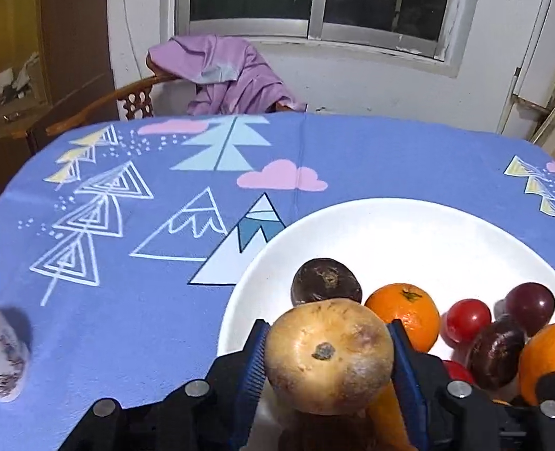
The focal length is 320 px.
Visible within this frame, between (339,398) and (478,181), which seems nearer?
(339,398)

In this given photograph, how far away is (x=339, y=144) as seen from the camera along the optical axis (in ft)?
1.203

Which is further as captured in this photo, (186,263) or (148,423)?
(186,263)

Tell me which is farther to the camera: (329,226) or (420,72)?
(420,72)

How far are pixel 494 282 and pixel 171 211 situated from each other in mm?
282

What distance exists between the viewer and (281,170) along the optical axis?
325 mm

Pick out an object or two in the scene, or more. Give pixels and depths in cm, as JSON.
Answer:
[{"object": "table", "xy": [332, 156], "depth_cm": 34.7}, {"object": "chair", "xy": [123, 98], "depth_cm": 85.1}, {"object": "plate", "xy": [436, 224], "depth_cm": 23.3}]

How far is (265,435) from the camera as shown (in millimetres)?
122

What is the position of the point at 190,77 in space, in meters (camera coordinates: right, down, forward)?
(-0.271, -0.441, 0.864)

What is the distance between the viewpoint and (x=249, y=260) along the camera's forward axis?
23.9 cm

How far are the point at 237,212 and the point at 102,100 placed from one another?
2.621 feet

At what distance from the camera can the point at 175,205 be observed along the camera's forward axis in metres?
0.285

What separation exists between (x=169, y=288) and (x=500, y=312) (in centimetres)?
24.5

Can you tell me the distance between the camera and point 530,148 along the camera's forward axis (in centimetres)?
42.2

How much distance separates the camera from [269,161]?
336 millimetres

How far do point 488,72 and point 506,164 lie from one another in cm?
101.3

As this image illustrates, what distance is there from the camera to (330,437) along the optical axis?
0.103 m

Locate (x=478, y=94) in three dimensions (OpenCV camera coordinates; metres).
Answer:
(0.833, -0.591, 1.094)
